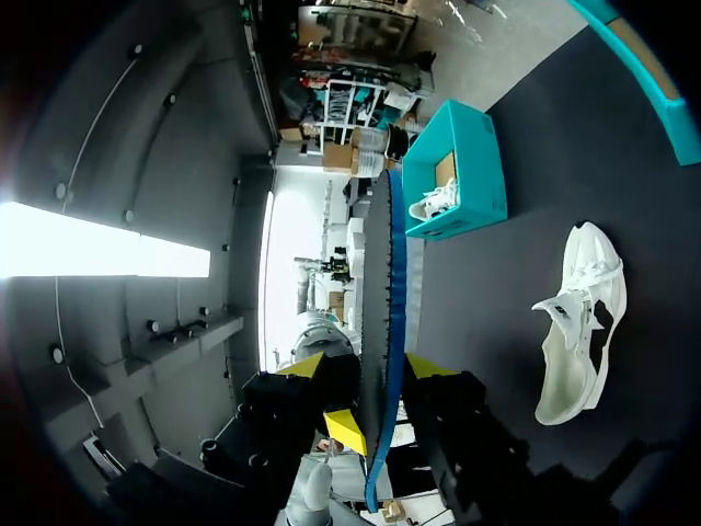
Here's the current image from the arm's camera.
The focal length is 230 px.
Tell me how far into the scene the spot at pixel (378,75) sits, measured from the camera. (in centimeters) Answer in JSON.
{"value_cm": 224.0}

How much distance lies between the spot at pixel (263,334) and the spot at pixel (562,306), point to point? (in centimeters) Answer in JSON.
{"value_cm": 512.5}

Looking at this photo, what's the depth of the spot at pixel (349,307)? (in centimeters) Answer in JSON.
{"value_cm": 443.4}

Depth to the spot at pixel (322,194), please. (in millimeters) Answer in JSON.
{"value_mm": 4624}

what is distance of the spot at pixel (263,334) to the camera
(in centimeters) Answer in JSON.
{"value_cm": 448.8}

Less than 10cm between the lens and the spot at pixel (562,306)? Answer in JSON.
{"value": false}

